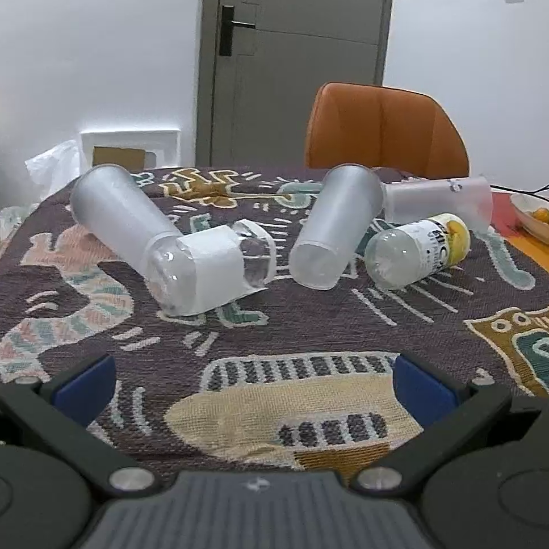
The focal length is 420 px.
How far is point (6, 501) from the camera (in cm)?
4.7
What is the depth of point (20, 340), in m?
0.302
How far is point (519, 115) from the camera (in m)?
1.029
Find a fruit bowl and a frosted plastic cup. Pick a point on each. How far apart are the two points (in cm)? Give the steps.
Fruit bowl: pixel (530, 222), depth ≈ 59.1 cm
Frosted plastic cup: pixel (350, 200), depth ≈ 45.8 cm
Offset across the image ≈ 34.8 cm
Depth offset = 59.1 − 45.8 = 13.3 cm
Total distance = √(offset across the image² + depth offset²) = √(34.8² + 13.3²) = 37.3 cm
